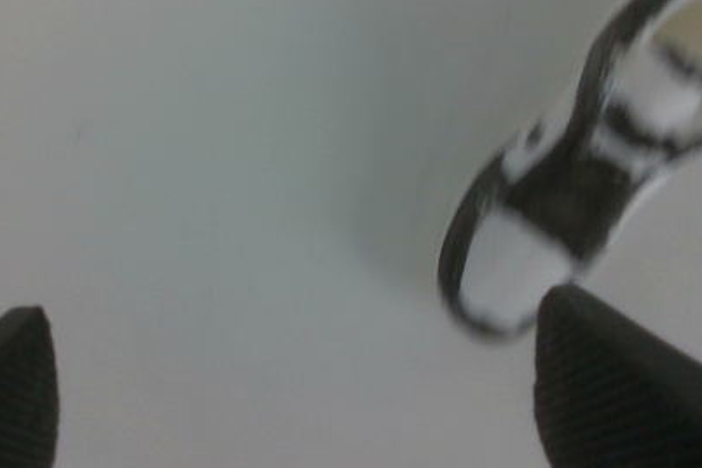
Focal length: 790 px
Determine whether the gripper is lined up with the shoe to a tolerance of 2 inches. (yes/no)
No.
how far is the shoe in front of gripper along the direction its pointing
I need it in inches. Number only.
6.3
